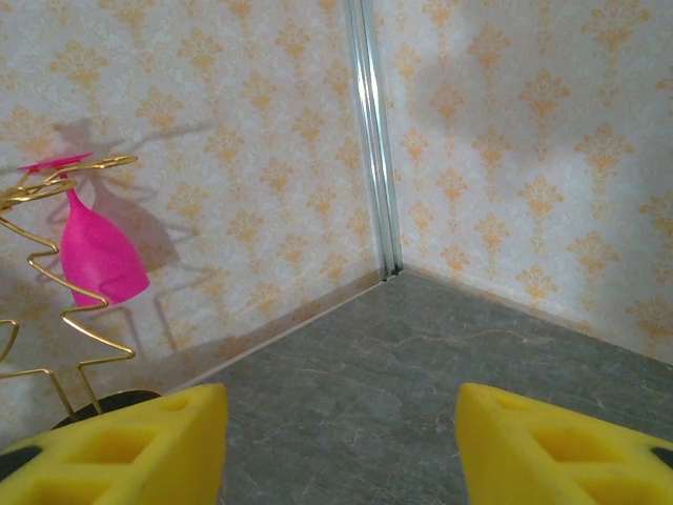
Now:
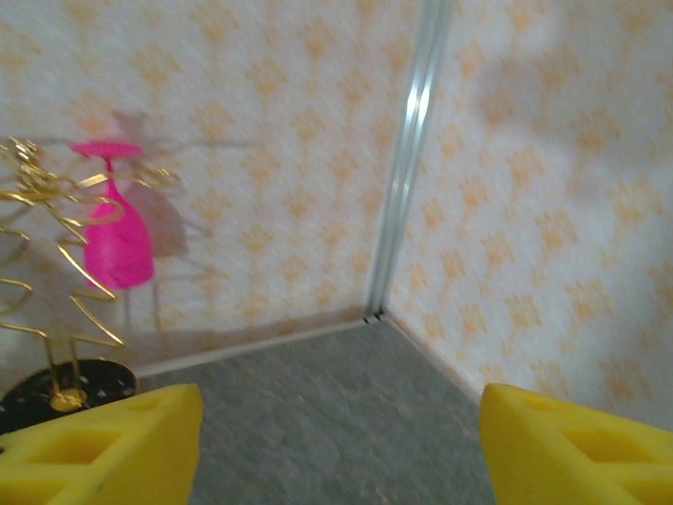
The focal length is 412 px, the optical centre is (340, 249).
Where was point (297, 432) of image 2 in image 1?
[349, 396]
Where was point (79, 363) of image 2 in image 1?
[99, 402]
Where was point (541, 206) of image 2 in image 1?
[519, 79]
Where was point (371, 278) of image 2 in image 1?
[377, 237]
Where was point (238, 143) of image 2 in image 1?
[193, 127]
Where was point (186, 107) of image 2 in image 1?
[128, 102]
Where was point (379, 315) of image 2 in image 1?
[396, 272]
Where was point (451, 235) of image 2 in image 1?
[440, 155]
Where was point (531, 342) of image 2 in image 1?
[559, 223]
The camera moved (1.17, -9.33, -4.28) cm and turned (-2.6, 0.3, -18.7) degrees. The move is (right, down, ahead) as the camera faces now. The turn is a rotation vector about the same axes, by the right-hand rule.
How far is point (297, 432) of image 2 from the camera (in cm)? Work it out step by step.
Same point in image 1: (349, 396)
Lens distortion: small
Without the rotation = (349, 396) rotated by (2.6, -0.3, 18.7) degrees = (303, 370)
Shift in y = 370 − 432 = -62 px
Pixels from centre = 370 − 249 = 121 px
Depth = (focal length × move down − pixels from centre × move ahead) / shift = (412 × (-9.33) − 121 × (-4.28)) / (-62) = (-3843.96 − (-517.88)) / (-62) = -3326.08 / (-62) = 53.6 cm
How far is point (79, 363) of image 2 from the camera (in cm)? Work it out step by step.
Same point in image 1: (99, 402)
Lens distortion: small
Without the rotation = (99, 402) rotated by (2.6, -0.3, 18.7) degrees = (66, 297)
Shift in y = 297 − 363 = -66 px
Pixels from centre = 297 − 249 = 48 px
Depth = (focal length × move down − pixels from centre × move ahead) / shift = (412 × (-9.33) − 48 × (-4.28)) / (-66) = (-3843.96 − (-205.44)) / (-66) = -3638.52 / (-66) = 55.1 cm
